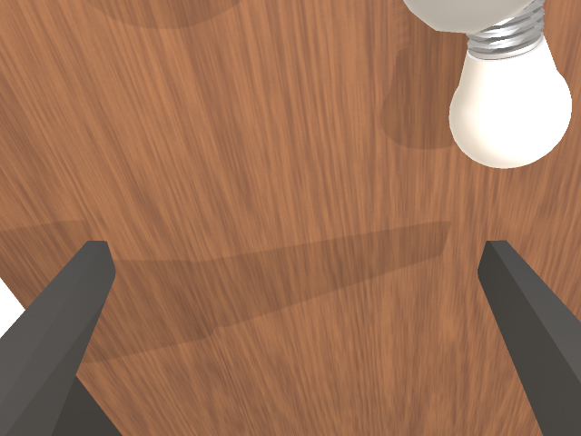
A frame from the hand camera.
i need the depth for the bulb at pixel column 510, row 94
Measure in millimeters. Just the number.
88
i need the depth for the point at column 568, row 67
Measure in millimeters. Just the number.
105
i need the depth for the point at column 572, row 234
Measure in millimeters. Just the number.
136
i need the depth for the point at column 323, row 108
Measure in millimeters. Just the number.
113
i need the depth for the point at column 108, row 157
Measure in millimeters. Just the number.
123
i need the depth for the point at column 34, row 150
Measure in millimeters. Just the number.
122
